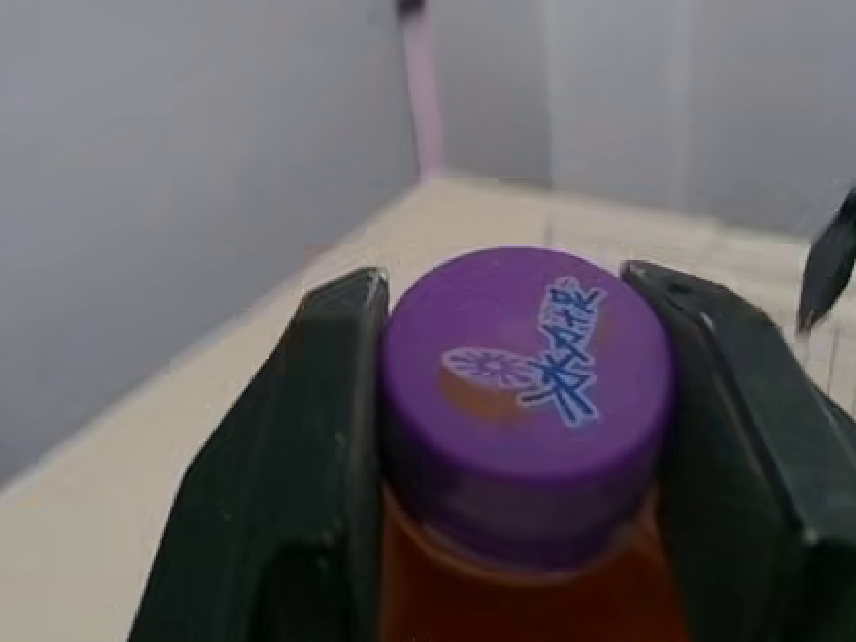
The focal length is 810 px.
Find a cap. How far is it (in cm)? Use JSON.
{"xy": [526, 370], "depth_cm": 7.5}
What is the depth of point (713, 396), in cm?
7.0
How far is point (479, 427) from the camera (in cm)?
7.1
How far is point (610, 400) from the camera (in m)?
0.073
